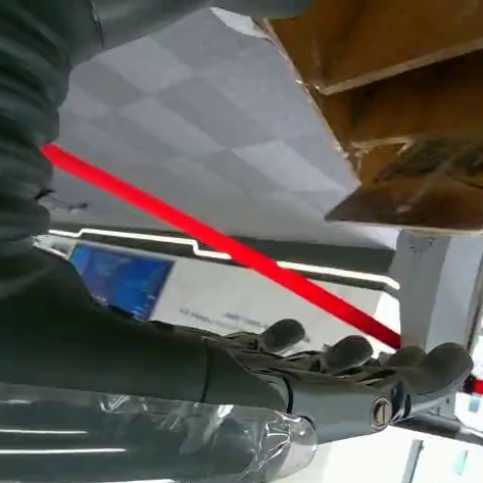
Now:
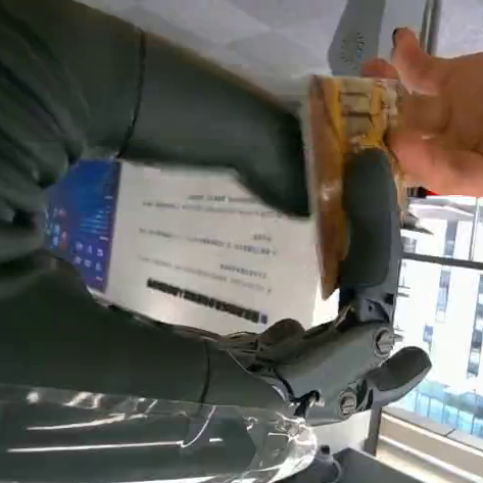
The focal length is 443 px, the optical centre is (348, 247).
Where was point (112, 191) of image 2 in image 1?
[155, 290]
